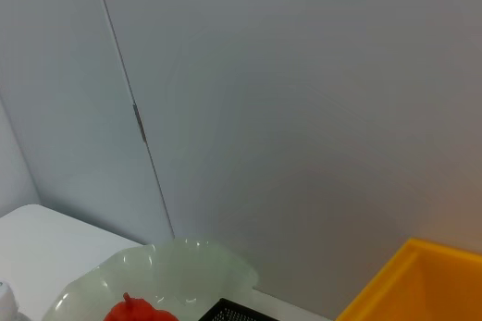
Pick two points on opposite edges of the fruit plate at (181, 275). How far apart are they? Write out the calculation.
Actual size: about 21.5 cm
Opposite edges: (45, 314), (252, 268)
Apparent size = sqrt((252 - 45)^2 + (314 - 268)^2) = 212 px
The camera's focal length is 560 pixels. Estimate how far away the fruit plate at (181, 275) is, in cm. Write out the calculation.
Depth = focal length * actual size / apparent size = 560 * 21.5 / 212 = 56.8 cm
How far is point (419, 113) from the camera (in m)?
0.388
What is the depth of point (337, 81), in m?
0.425
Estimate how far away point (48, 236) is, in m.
0.848
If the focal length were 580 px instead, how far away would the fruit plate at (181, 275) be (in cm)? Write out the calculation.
Depth = focal length * actual size / apparent size = 580 * 21.5 / 212 = 58.8 cm
